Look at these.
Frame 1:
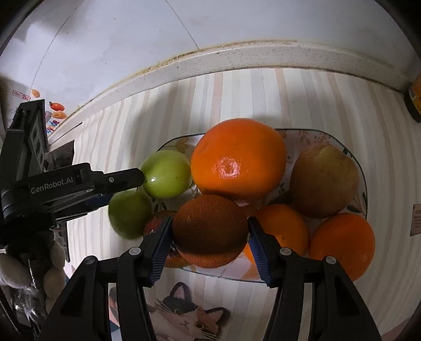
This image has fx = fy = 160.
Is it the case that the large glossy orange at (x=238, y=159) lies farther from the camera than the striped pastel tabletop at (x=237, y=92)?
No.

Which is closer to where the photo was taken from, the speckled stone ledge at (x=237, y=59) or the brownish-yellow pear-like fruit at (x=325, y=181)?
brownish-yellow pear-like fruit

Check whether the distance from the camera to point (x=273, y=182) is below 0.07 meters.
No.

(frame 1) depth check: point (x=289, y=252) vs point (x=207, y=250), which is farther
point (x=207, y=250)

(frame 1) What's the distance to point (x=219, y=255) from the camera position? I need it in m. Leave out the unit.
0.093

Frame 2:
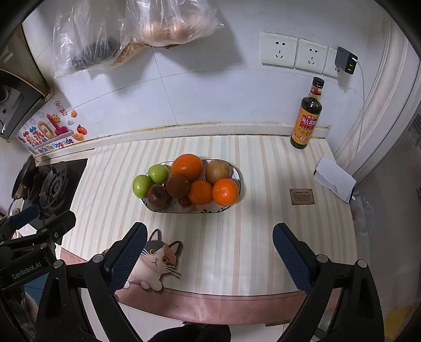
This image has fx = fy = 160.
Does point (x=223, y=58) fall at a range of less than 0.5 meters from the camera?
Yes.

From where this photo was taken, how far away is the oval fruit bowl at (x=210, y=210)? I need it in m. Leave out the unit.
0.391

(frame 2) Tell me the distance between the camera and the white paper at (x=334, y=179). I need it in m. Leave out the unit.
0.387

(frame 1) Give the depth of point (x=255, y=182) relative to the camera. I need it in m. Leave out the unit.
0.114

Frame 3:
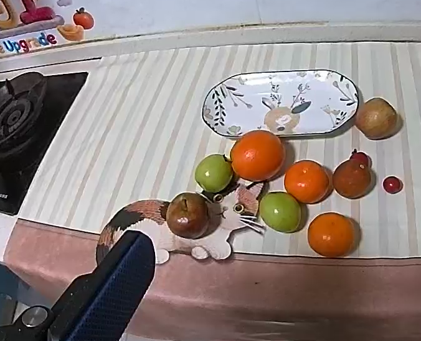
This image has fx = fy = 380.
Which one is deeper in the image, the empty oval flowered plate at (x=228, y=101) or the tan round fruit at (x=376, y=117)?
empty oval flowered plate

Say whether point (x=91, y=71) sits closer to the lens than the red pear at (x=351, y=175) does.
No.

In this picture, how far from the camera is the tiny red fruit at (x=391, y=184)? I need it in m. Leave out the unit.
0.520

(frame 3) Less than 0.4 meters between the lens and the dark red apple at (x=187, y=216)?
No.

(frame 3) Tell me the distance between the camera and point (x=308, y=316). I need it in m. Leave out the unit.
0.474

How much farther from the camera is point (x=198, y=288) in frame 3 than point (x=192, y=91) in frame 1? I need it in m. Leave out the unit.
0.300

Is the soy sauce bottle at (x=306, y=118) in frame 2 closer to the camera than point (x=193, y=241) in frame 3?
Yes.

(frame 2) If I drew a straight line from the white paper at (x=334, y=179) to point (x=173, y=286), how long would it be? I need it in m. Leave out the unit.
0.534

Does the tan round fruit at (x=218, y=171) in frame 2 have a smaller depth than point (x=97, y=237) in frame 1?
No.

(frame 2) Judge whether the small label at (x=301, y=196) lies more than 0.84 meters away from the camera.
No.

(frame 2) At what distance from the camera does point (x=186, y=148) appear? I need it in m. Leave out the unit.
0.531

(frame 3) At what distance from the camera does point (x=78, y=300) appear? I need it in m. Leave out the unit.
0.088

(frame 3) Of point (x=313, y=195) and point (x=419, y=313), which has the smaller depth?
point (x=419, y=313)

